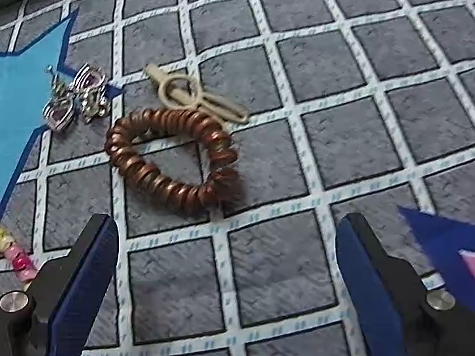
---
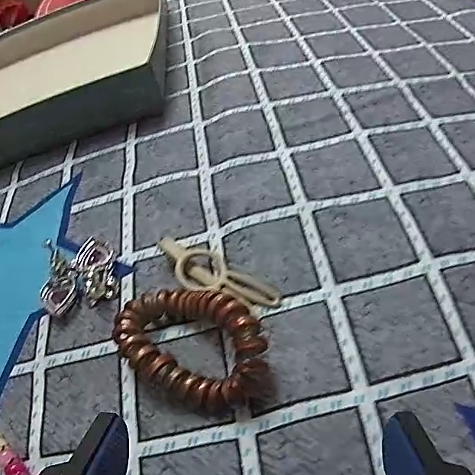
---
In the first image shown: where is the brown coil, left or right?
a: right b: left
b

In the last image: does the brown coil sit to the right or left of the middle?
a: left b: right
a

